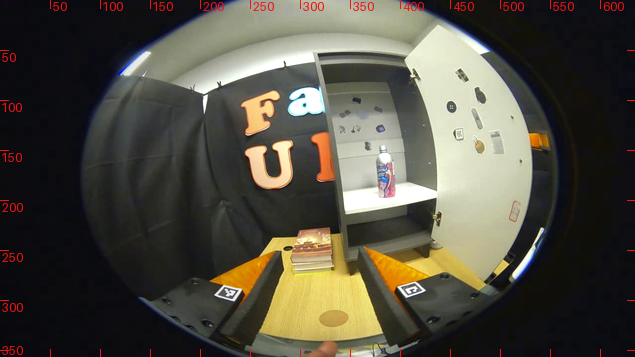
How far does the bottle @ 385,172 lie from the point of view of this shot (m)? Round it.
0.51 meters

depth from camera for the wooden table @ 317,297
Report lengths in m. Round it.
0.43 meters

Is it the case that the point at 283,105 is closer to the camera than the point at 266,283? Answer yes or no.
No

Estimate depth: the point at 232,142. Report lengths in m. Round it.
0.93 meters

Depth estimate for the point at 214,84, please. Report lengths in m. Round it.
0.85 meters

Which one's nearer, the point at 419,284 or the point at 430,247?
The point at 419,284

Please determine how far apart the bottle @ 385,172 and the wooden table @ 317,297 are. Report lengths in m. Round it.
0.56 meters

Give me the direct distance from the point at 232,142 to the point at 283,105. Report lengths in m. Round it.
0.44 meters

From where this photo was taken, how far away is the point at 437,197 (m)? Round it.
0.45 meters

